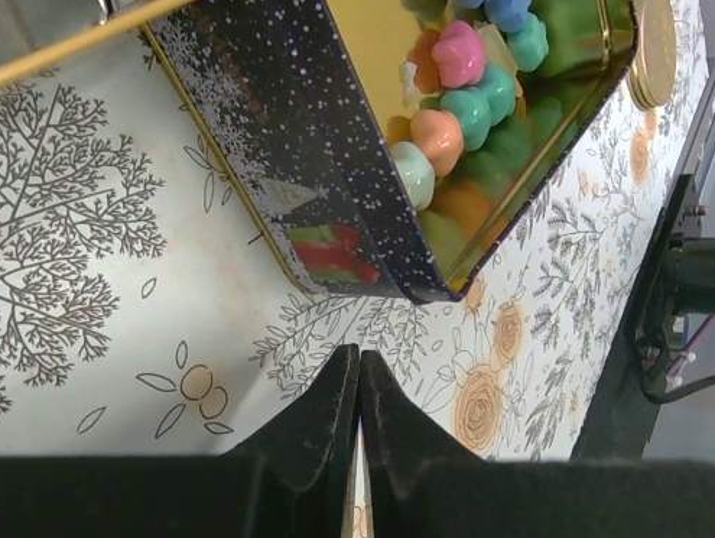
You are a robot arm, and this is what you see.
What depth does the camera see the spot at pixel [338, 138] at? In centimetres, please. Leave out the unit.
11.7
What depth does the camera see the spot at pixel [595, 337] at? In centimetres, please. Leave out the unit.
35.4
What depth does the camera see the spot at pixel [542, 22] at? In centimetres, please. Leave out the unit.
24.5
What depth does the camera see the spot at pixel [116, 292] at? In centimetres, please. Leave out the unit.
13.2
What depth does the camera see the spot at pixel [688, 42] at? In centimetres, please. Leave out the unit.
49.9
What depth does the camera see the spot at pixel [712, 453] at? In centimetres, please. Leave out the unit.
64.4
